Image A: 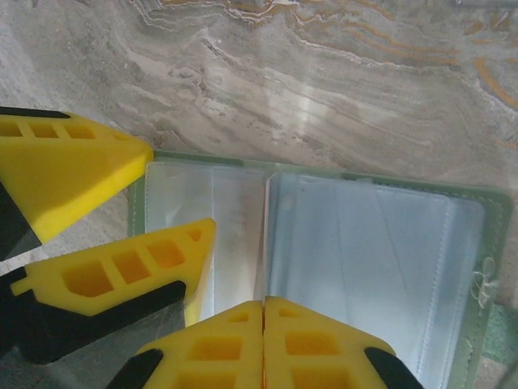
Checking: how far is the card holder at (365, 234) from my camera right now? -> 12.5 cm
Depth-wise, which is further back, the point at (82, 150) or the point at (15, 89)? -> the point at (15, 89)
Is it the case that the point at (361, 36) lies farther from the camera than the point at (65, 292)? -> yep
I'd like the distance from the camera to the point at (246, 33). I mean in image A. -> 13.7 cm
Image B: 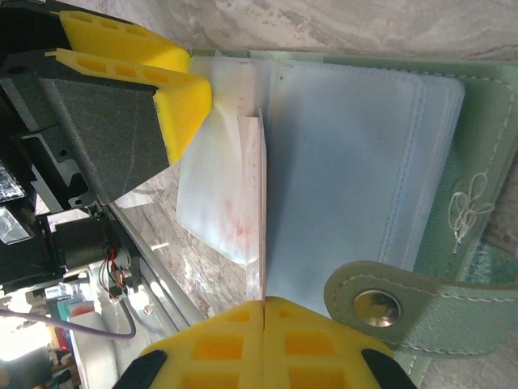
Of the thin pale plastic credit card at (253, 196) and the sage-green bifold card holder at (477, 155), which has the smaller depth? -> the sage-green bifold card holder
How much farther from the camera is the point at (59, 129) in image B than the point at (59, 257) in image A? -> 3.5 cm
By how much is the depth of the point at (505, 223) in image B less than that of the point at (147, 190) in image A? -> 8.3 cm
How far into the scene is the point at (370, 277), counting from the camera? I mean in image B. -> 7.2 cm
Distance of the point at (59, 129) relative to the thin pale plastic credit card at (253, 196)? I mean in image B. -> 7.9 cm
